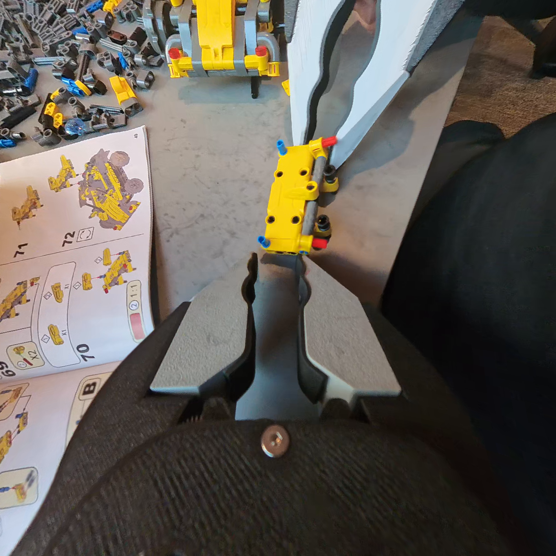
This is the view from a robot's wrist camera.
Seen from the camera, the small yellow brick assembly at [290, 201] lies at a depth of 14.4 cm.
From the small yellow brick assembly at [290, 201] to the open instruction booklet at [75, 240] it is 15.7 cm.
For the spot at pixel [25, 78] versus the open instruction booklet at [75, 240], closer to the camera is the open instruction booklet at [75, 240].
A string stretched from the grey table at [216, 192] to the spot at pixel [82, 239] would measure 10.1 cm.
The grey table at [216, 192] lies at roughly 17.4 cm from the camera.
Between the spot at pixel [263, 372] and the spot at pixel [156, 220], the lens is nearest to the spot at pixel [263, 372].
Of the spot at pixel [82, 239] and the spot at pixel [14, 525], the camera is closer to the spot at pixel [14, 525].
